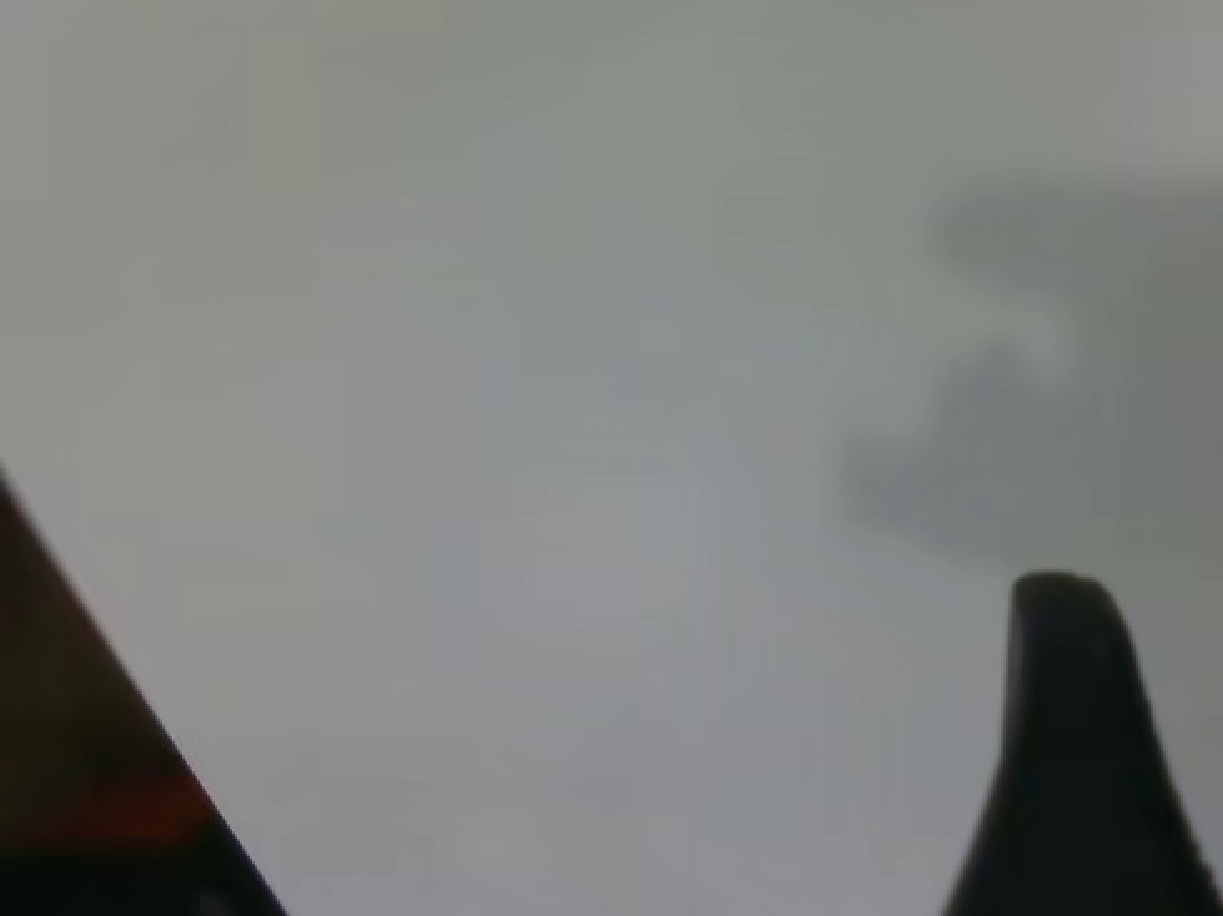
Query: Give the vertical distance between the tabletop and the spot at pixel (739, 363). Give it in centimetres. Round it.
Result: roughly 0 centimetres
